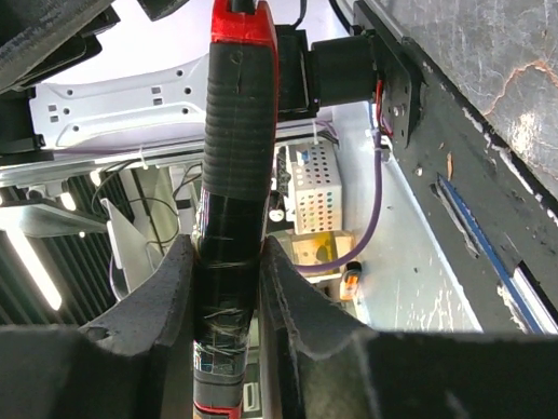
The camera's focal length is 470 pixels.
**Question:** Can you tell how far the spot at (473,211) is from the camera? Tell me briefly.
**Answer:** Around 30.6 centimeters.

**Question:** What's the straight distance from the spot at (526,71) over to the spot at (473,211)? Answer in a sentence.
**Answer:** I'd say 10.4 centimeters.

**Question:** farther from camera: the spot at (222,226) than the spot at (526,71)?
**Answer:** No

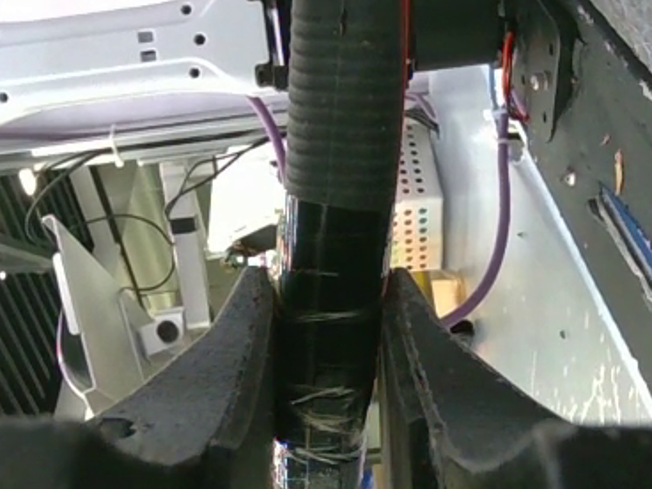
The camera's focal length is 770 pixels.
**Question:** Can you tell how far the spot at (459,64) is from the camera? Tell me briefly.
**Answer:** Around 45.1 centimeters.

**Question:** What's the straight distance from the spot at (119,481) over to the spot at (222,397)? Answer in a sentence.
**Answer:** I'd say 4.6 centimeters.

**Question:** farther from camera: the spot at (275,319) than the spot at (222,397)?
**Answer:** Yes

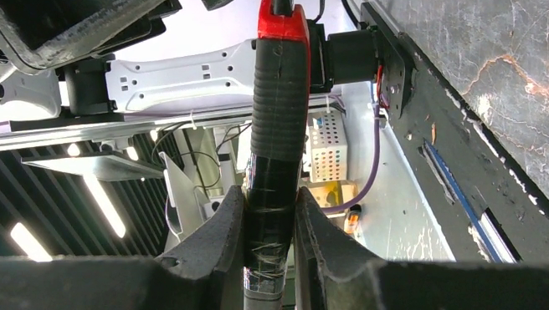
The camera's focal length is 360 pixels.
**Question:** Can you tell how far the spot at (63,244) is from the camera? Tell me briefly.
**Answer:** Around 318.8 centimeters.

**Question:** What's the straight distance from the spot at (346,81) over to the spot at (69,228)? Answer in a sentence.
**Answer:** I'd say 353.1 centimeters.

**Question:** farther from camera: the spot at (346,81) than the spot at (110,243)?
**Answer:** No

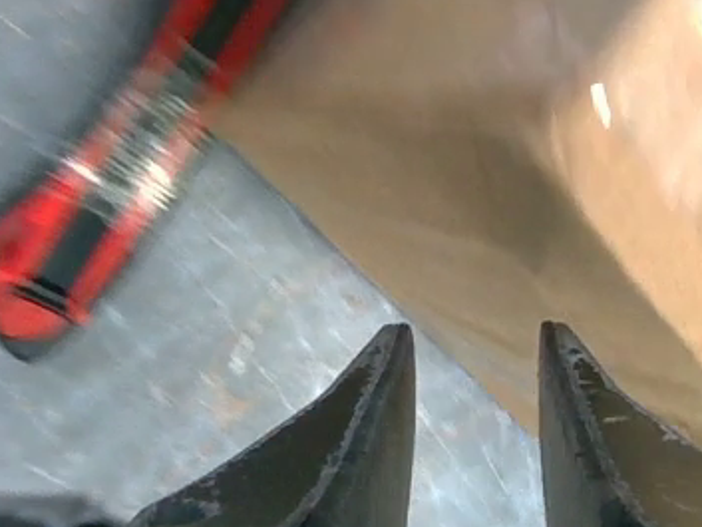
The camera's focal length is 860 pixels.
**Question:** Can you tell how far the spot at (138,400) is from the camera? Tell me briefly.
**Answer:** Around 29.1 centimeters.

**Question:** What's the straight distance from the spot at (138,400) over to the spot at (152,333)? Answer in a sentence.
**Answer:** I'd say 2.3 centimeters.

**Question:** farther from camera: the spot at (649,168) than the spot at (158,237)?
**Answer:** No

